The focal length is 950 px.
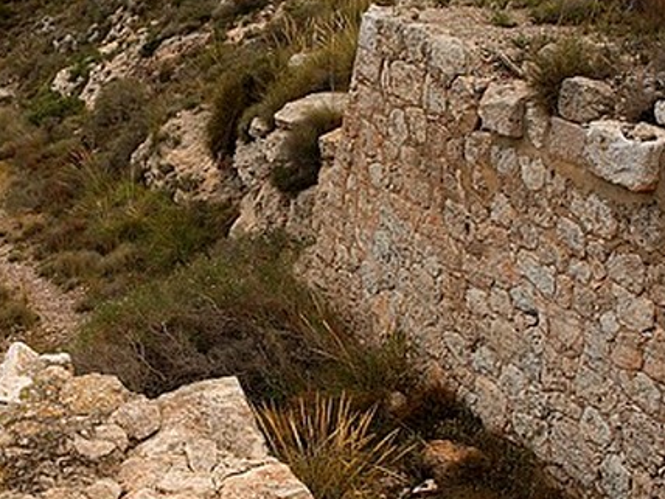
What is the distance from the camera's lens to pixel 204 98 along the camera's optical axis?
13177 millimetres

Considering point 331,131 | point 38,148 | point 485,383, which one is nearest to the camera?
point 485,383

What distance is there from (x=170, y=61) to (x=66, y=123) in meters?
2.45

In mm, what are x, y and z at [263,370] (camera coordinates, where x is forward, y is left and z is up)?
(6073, 450, -762)

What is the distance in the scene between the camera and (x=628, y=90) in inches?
193

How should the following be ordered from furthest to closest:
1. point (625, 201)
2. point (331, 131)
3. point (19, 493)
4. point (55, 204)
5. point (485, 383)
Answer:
point (55, 204), point (331, 131), point (485, 383), point (625, 201), point (19, 493)

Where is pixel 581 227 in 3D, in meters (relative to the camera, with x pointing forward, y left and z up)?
(4.97, -1.25, 0.12)

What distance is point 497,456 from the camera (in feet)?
17.9

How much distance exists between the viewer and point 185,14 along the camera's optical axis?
17.5 m

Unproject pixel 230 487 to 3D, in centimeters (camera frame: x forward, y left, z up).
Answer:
(410, 44, -101)

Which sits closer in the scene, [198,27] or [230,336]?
[230,336]

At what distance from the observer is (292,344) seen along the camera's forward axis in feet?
21.3

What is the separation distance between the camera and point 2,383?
472 centimetres

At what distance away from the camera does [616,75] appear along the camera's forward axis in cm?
512

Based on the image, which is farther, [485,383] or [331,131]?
[331,131]

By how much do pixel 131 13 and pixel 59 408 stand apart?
1731cm

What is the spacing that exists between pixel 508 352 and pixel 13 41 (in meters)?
24.0

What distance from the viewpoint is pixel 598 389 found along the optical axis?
4.97 meters

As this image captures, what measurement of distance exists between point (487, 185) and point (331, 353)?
1632 millimetres

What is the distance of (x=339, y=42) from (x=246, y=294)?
3585 millimetres

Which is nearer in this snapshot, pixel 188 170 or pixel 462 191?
pixel 462 191

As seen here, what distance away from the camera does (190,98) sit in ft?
44.1

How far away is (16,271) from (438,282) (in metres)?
6.97
